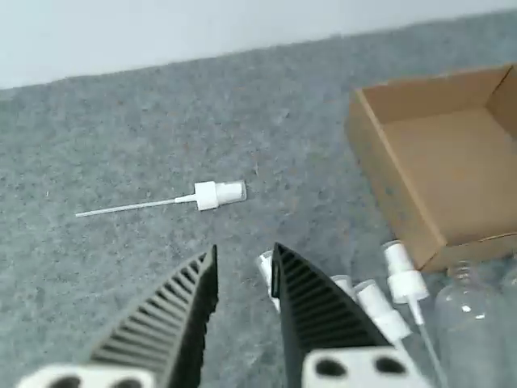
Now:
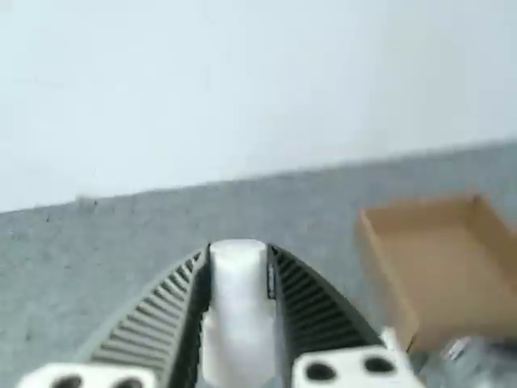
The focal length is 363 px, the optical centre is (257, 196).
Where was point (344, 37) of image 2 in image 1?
out of view
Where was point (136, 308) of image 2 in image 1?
on the gripper
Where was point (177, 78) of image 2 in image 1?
out of view
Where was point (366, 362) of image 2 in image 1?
on the gripper
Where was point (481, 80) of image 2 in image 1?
out of view
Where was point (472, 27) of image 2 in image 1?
out of view
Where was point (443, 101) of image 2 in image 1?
out of view
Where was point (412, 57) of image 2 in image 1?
out of view
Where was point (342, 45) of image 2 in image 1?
out of view
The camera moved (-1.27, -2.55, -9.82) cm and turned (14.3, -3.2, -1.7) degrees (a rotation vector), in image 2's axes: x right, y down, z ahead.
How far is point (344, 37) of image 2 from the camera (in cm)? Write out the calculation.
Match in image 1: out of view, so can't triangulate
Depth ≈ 46.7 cm
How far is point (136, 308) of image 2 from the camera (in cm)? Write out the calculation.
Match in image 1: it moves with the camera, so can't triangulate
Depth ≈ 9.4 cm
